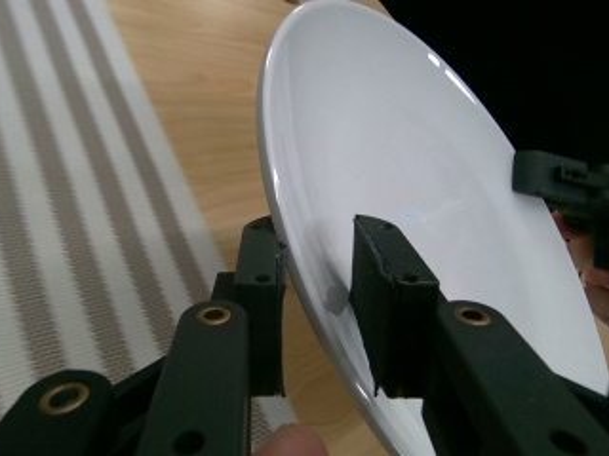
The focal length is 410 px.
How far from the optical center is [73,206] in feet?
0.59

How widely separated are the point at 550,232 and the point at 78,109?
0.889 feet

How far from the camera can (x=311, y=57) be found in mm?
173

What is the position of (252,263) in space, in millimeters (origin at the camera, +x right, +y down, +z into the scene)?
(-10, 7, 81)

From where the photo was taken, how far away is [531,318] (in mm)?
213

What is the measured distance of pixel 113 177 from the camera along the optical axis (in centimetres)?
20.1

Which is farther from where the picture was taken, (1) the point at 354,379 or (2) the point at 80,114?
(2) the point at 80,114

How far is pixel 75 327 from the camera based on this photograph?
0.15 metres

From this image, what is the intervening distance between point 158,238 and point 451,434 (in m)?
0.16

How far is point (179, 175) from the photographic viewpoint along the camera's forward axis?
228 millimetres

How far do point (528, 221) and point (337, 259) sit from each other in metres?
0.17

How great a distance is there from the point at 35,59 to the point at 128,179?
85 mm

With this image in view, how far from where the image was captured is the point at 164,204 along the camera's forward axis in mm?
211

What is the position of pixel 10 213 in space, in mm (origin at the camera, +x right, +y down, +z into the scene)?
(-121, -6, 163)

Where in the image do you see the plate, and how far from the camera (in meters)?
[410,179], 0.204 meters

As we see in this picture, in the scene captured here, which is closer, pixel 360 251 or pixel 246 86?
pixel 360 251

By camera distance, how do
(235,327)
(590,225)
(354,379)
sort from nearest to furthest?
(235,327), (354,379), (590,225)

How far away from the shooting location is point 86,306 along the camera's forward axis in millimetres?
161
